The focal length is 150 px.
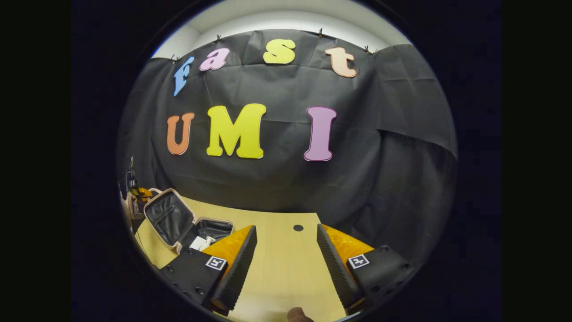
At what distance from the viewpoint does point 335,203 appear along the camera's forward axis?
0.86 metres

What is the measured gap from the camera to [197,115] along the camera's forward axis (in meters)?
0.73

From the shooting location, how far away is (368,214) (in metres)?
0.90

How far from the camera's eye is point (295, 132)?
29.18 inches

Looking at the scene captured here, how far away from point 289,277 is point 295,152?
2.160 ft

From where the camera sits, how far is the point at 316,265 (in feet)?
1.47

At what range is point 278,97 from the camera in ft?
2.32

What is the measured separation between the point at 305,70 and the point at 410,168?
867mm

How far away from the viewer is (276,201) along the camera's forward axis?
2.767 feet

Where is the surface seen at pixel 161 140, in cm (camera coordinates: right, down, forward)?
(-88.3, -19.8, 75.9)

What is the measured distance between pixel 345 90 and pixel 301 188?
2.294 ft

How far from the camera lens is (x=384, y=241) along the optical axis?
709 mm

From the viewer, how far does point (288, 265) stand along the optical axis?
449mm

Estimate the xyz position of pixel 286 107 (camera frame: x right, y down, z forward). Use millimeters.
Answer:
(1, -315, 720)

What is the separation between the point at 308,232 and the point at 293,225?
0.10m

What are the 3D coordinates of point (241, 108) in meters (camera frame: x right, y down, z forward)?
(-0.234, -0.325, 0.716)

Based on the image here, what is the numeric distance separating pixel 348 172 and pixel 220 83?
976 mm

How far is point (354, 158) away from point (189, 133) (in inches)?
39.89
